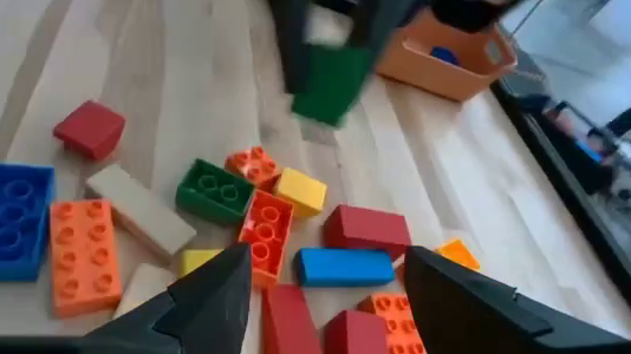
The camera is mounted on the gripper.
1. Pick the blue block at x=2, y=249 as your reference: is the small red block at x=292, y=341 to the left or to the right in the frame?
right
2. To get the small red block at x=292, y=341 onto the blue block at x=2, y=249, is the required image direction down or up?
up
